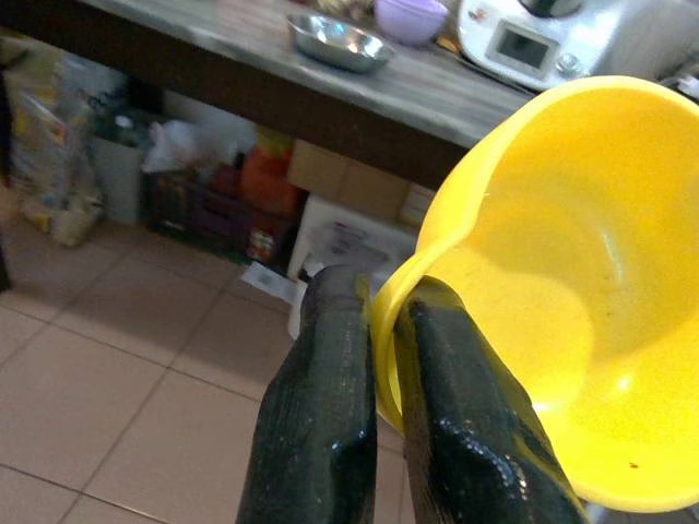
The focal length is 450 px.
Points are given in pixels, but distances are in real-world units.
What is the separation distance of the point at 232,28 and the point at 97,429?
29.97 inches

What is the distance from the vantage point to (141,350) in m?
1.00

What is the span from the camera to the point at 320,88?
1.758ft

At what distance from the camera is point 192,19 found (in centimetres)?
56.0

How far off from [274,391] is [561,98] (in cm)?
7.9

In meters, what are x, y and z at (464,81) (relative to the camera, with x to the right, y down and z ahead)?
(0.197, -0.316, 0.776)

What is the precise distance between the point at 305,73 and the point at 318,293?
507 mm

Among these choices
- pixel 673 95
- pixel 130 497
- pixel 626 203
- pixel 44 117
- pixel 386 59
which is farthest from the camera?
pixel 44 117

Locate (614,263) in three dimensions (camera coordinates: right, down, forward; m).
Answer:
(0.089, 0.001, 0.151)

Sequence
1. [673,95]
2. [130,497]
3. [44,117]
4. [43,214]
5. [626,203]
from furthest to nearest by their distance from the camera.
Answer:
[43,214] → [44,117] → [130,497] → [626,203] → [673,95]

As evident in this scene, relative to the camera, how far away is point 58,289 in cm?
105.2

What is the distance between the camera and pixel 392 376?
8.8 cm

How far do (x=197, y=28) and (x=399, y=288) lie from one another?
569 millimetres

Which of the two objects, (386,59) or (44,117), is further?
(44,117)

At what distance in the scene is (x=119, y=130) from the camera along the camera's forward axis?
3.740ft

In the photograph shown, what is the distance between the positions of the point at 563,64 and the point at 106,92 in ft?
3.64

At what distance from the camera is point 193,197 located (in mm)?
1222

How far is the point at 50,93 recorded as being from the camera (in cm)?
103.0

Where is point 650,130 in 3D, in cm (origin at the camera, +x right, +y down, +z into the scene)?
(7.7, -3.4, 11.4)

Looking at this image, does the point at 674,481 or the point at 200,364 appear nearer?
the point at 674,481

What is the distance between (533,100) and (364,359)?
0.201 feet

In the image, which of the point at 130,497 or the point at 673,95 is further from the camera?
the point at 130,497

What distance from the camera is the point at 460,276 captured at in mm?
142
